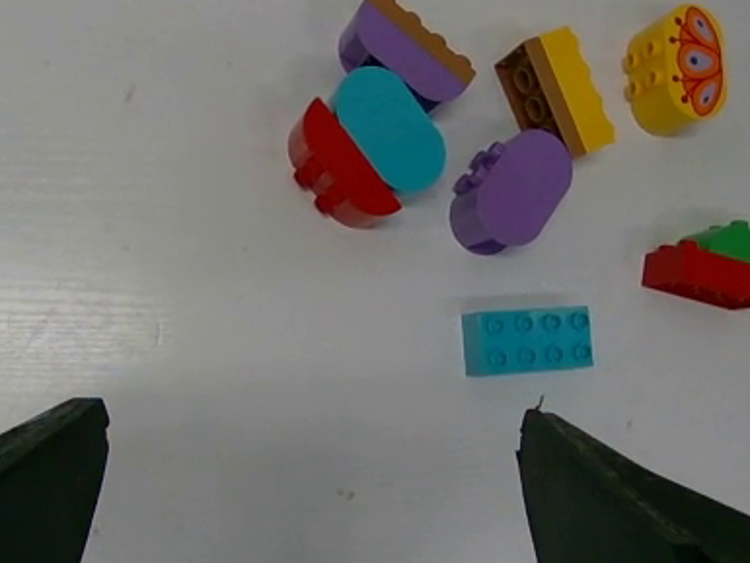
> If this photo were printed on clear film and viewed from the back, would the red studded plastic brick @ (686,271) be on the left or right of the cyan rectangular studded brick @ (530,339)?
left
> If x-coordinates increased from the right edge toward the left edge, would the cyan rectangular studded brick @ (530,339) have a higher x-coordinate than the red studded plastic brick @ (686,271)?
yes
> Rotating the image by a half turn, which half holds the green brick @ (739,242), right or left?
left
